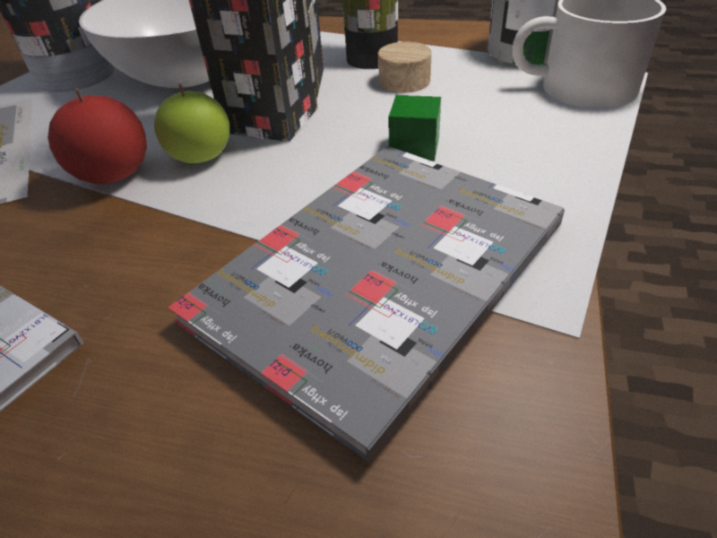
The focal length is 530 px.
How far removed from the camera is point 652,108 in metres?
1.737

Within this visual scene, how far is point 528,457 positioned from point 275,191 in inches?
10.88

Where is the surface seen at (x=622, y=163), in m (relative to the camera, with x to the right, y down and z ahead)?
(0.215, -0.086, 0.431)

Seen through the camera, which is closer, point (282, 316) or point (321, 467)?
point (321, 467)

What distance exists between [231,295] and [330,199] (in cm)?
11.1

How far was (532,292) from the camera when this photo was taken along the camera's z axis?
0.333m

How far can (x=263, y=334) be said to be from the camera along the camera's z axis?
302mm

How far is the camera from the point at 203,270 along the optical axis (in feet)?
1.204

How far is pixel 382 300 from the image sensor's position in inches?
12.43

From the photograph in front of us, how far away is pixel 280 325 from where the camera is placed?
1.005 feet

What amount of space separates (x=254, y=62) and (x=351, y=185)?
0.141 meters

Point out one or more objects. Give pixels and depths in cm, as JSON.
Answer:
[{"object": "block", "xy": [415, 125], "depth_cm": 43.0}, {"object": "bowl", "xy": [148, 52], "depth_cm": 51.2}, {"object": "cylinder", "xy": [404, 66], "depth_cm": 52.7}, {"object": "book", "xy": [369, 291], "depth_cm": 32.2}]

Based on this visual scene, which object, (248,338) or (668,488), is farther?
(668,488)

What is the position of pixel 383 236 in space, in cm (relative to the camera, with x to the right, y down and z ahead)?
(1.7, -2.2, 35.9)

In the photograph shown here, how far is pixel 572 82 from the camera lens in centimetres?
49.5

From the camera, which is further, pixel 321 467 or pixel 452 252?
pixel 452 252

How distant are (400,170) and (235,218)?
13.3 cm

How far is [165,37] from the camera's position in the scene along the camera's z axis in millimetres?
502
